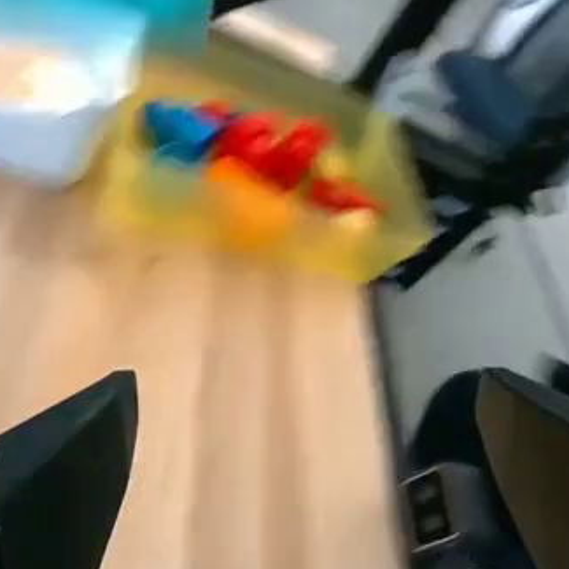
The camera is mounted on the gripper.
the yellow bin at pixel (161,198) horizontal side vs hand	Left
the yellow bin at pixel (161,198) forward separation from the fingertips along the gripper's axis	28.9 centimeters
